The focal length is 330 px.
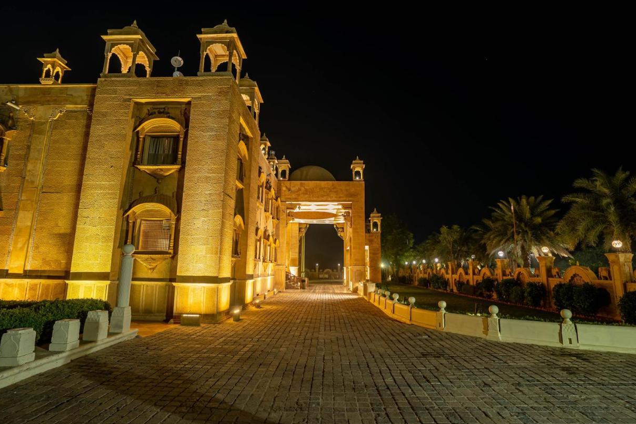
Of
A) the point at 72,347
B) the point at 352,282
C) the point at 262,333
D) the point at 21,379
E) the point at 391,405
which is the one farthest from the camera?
the point at 352,282

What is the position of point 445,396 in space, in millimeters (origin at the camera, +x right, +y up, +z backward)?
(2157, -3112, -5501)

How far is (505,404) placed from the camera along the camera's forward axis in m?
5.17

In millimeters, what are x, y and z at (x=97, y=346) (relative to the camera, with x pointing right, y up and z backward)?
(-5604, -3409, -8438)

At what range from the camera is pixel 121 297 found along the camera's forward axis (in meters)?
10.3

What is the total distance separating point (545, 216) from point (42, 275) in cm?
3404

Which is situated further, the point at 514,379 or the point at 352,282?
the point at 352,282

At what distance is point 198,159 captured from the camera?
13.5 metres

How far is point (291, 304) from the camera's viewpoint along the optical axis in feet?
66.6

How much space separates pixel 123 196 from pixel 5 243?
5.25m

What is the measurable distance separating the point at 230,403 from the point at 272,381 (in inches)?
46.6

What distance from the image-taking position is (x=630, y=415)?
15.8ft

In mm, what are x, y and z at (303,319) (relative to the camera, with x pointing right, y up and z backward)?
(-626, -4622, -14126)

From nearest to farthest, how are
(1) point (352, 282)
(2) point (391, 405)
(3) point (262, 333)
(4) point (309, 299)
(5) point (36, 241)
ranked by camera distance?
1. (2) point (391, 405)
2. (3) point (262, 333)
3. (5) point (36, 241)
4. (4) point (309, 299)
5. (1) point (352, 282)

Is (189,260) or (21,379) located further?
(189,260)

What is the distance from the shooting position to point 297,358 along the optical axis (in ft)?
25.8

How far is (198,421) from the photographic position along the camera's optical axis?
15.0 ft

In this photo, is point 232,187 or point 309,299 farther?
point 309,299

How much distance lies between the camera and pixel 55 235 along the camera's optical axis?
45.4ft

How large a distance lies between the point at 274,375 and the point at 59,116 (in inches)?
617

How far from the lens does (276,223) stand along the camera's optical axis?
29976mm

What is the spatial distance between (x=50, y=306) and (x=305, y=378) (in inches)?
270

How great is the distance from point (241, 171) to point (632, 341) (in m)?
16.4
